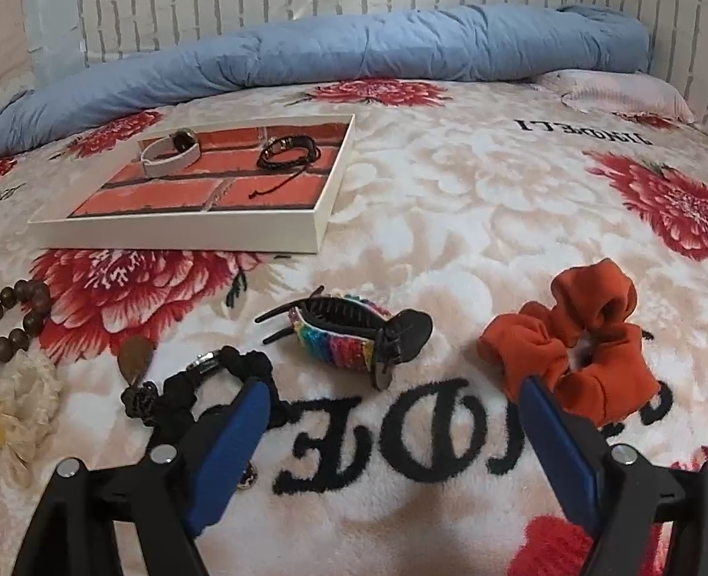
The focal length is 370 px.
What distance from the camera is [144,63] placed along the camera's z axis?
2.313 feet

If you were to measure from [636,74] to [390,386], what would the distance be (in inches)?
39.37

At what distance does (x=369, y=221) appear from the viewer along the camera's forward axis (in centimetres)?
28.7

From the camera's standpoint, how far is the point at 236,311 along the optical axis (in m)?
0.227

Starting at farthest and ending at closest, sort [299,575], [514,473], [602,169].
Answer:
1. [602,169]
2. [514,473]
3. [299,575]

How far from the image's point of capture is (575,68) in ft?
2.096

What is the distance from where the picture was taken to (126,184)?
0.388 metres

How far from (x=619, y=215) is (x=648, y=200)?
8.6 centimetres

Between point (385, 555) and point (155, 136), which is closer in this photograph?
point (385, 555)

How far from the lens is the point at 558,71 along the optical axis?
0.652 metres

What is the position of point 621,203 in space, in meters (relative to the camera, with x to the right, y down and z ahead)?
(0.269, -0.085, 0.296)

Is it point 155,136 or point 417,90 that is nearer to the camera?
point 155,136

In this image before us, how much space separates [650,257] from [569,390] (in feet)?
0.642

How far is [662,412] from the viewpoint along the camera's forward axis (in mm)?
134

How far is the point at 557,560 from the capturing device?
0.095 m

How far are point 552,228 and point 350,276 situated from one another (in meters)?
0.166

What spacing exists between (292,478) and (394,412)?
5.6cm

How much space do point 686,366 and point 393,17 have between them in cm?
93.9

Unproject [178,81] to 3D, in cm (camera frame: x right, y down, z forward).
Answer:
(-42.7, -47.4, 70.3)

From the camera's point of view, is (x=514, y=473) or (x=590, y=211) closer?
(x=514, y=473)

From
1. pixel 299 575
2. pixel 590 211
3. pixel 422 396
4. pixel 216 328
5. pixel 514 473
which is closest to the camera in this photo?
pixel 299 575

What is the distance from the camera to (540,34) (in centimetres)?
61.8

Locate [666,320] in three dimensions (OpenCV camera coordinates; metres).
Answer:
(0.204, 0.024, 0.179)
